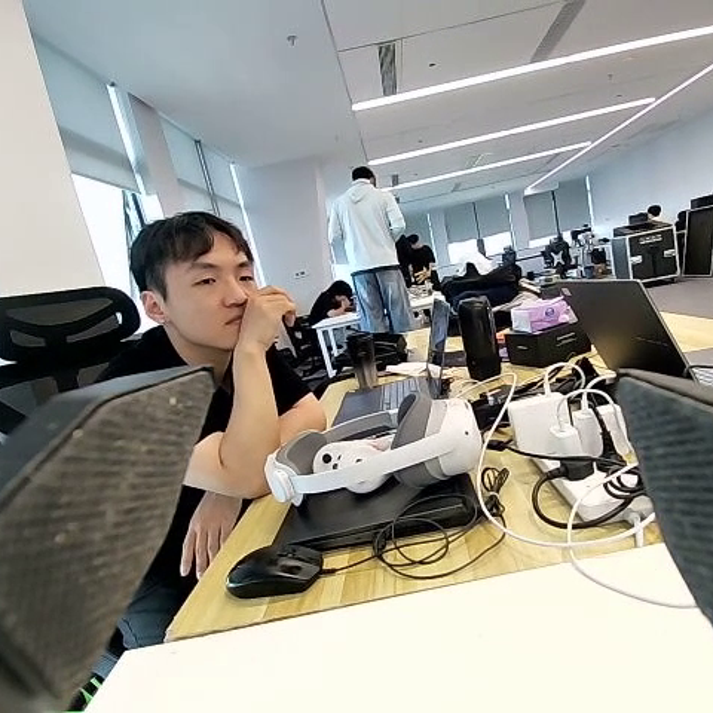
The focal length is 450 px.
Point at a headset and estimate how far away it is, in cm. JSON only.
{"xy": [435, 444], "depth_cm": 55.1}
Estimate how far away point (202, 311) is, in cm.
73.9
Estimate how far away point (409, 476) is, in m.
0.565
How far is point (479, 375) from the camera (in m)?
1.154
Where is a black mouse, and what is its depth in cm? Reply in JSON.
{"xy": [274, 571], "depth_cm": 48.1}
